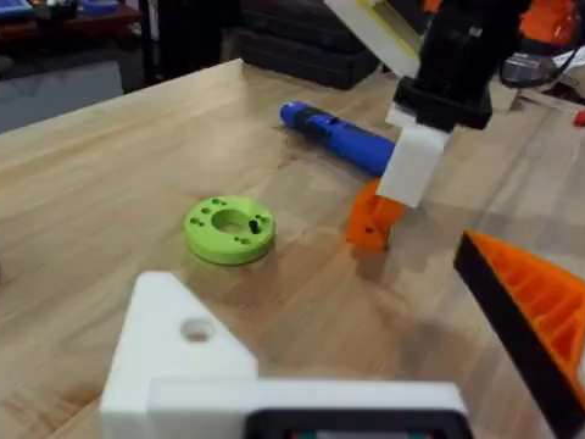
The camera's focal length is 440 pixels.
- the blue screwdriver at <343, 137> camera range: 574 mm
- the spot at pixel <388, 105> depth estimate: 767 mm
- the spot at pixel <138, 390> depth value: 93 mm
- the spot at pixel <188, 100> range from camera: 699 mm
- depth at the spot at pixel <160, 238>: 429 mm
